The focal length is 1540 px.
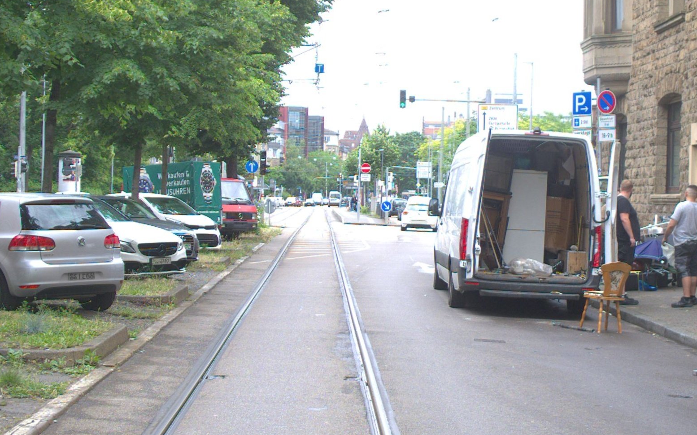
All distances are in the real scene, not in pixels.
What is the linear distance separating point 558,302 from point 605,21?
1631cm

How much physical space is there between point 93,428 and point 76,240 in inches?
326

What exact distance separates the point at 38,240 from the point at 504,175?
24.5ft

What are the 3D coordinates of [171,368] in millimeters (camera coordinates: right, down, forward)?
(-1571, 1325, 13601)

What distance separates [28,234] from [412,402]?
7.65 m

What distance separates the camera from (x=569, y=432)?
10.5 meters

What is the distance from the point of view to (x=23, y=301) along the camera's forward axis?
712 inches

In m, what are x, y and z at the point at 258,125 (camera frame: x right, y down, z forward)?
(-2.35, -2.39, 40.13)

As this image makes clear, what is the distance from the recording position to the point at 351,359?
14.7 meters

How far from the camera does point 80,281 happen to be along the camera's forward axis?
18031mm

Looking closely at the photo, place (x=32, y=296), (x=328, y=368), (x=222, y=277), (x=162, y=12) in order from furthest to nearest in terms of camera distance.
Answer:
(x=222, y=277) → (x=32, y=296) → (x=162, y=12) → (x=328, y=368)

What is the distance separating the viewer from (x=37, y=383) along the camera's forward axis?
11293 mm

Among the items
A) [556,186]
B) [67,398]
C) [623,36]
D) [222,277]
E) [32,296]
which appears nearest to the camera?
[67,398]

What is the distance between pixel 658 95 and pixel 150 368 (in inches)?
829

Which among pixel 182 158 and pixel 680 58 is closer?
pixel 680 58

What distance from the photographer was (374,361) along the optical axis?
48.0 ft

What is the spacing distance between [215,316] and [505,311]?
4.71 m

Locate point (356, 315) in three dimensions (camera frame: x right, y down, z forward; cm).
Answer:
(11, 127, 1996)

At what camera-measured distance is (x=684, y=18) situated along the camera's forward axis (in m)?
30.2

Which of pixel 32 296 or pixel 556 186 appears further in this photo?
pixel 556 186

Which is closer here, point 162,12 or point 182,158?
point 162,12

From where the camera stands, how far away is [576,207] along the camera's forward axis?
22518 millimetres

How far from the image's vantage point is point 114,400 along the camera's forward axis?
11394mm
